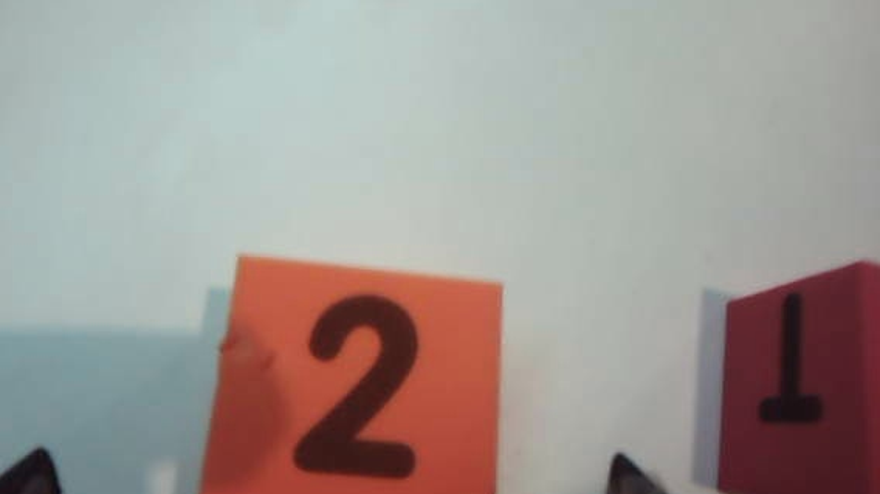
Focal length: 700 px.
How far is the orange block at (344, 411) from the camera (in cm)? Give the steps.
Actual size ≈ 4.9 cm
Endpoints: (216, 403), (496, 421)
Size in pixels = √((496 - 216)² + (421 - 403)²) = 281 px
Depth = focal length × actual size / size in pixels = 700 × 4.9 / 281 = 12.2 cm
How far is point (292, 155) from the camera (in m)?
0.190
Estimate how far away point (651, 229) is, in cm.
19.9
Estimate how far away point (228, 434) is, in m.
0.118
